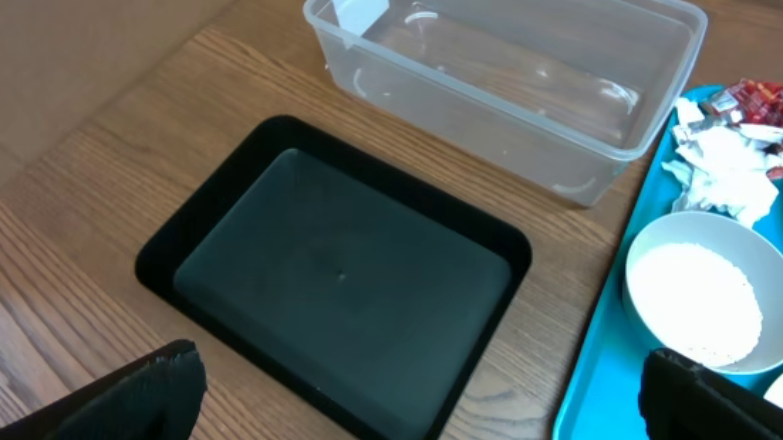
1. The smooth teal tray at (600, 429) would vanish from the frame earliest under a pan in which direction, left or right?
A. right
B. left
B
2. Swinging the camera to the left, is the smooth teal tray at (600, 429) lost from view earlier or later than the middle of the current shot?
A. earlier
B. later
A
